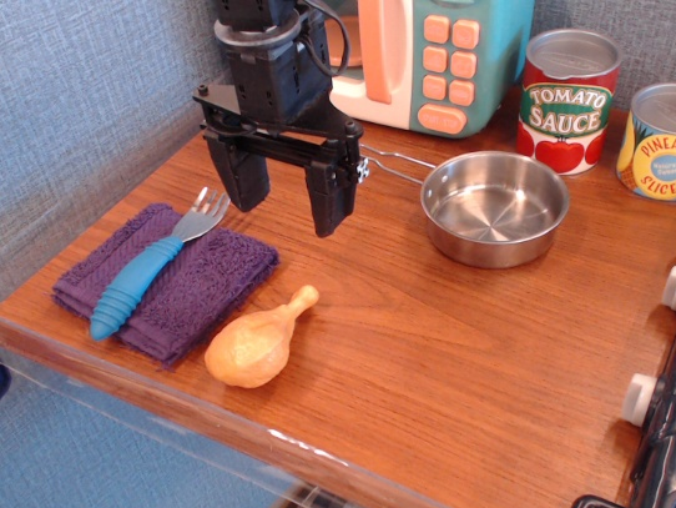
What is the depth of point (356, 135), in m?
0.36
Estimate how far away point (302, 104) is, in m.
0.38
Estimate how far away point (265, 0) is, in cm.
33.3
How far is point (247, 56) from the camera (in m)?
0.35
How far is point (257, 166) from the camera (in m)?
0.43
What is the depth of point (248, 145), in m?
0.40
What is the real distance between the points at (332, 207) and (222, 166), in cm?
6.9
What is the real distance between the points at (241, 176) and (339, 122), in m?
0.08
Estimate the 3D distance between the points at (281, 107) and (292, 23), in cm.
3.9
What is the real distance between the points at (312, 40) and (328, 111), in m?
0.03
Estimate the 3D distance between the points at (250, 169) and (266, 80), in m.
0.07
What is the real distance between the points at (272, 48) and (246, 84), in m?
0.03
